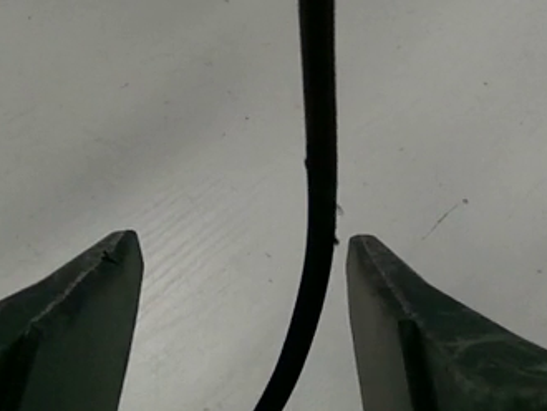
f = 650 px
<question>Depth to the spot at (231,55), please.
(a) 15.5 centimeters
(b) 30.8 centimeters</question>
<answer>(b)</answer>
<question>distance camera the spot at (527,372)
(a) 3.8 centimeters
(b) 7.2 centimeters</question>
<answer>(b)</answer>
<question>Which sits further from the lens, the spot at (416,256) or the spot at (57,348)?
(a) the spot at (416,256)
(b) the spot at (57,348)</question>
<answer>(a)</answer>
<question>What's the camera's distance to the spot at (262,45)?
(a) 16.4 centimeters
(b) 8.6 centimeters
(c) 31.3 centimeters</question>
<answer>(c)</answer>
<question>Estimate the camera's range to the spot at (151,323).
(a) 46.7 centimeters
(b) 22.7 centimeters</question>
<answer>(b)</answer>
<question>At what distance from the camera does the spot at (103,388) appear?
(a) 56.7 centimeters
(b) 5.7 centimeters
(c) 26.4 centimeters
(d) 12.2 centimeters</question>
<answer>(d)</answer>
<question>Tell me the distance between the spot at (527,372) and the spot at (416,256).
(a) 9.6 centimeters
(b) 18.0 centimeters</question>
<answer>(b)</answer>
